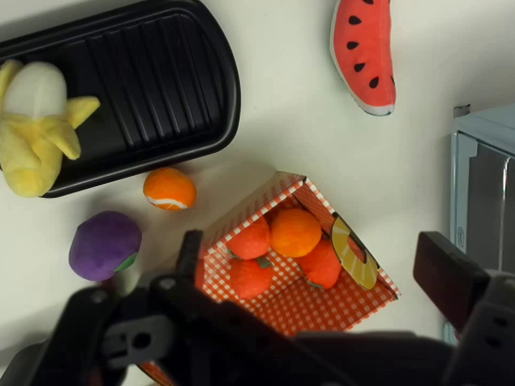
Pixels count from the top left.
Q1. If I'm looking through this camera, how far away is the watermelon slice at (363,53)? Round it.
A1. 37 cm

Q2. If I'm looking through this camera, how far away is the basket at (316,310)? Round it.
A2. 46 cm

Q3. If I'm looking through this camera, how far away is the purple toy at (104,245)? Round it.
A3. 41 cm

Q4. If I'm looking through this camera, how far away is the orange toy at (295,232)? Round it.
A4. 43 cm

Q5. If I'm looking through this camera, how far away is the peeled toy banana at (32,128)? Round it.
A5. 36 cm

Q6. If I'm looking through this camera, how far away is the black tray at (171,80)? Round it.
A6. 40 cm

